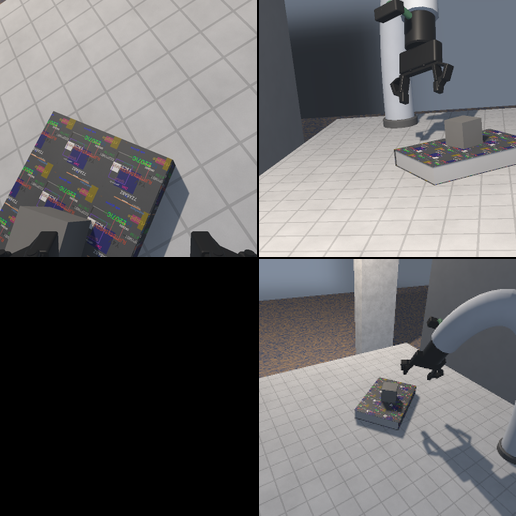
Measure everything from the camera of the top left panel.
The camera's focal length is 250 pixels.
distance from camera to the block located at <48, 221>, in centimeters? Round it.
It's 20 cm away.
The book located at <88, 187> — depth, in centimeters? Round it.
That's 25 cm.
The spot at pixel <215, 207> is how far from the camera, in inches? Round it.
Maybe 10 in.
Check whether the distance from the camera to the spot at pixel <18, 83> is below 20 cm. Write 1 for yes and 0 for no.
0
